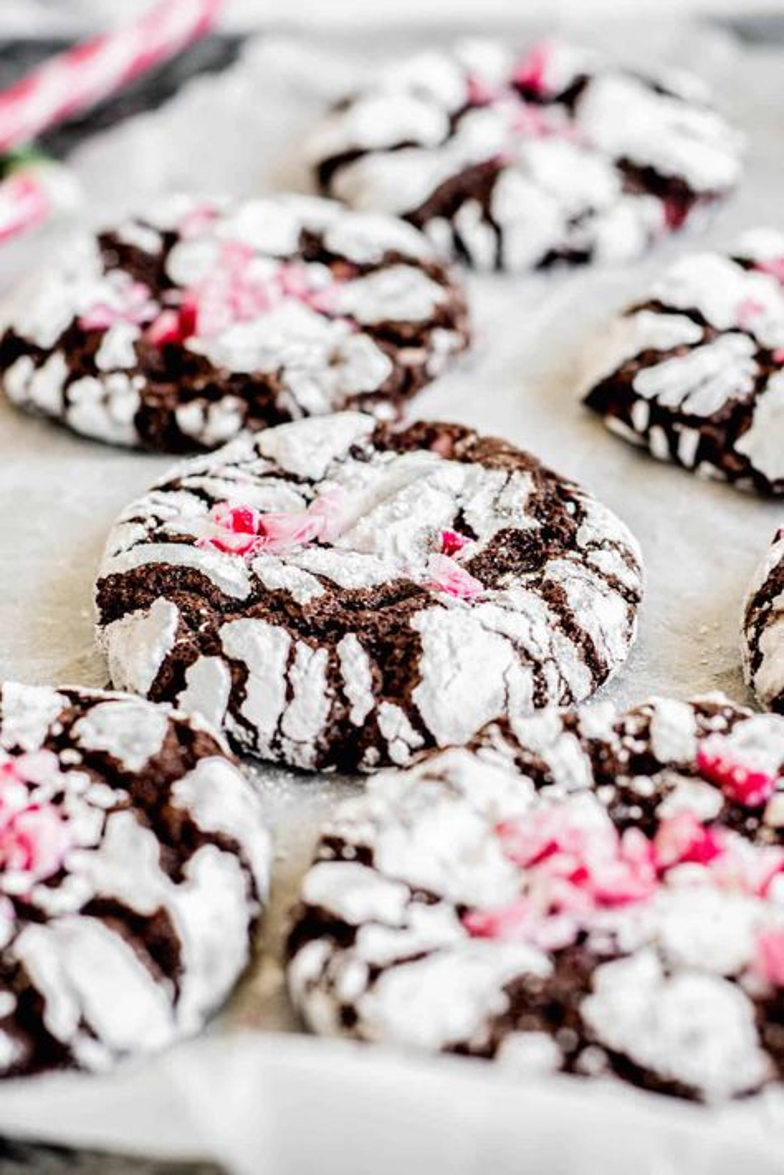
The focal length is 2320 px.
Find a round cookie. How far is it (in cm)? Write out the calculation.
Position in the image: (366, 587)
Edges: (98, 597), (639, 582)
Size in pixels = √((639 − 98)² + (597 − 582)²) = 541 px
Real size ≈ 7.5 cm
Depth = focal length × real size ÷ size in pixels = 2320 × 7.5 ÷ 541 = 32.2 cm
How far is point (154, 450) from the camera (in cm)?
37.6
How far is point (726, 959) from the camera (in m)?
0.266
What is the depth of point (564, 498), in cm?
34.2
